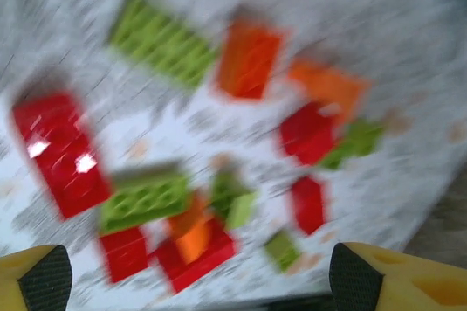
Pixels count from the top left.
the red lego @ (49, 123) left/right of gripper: left
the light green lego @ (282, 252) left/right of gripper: right
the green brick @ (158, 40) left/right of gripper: left
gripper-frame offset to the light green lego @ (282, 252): 88 mm to the right, then 186 mm down, then 190 mm forward
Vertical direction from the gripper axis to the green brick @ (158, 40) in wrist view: up
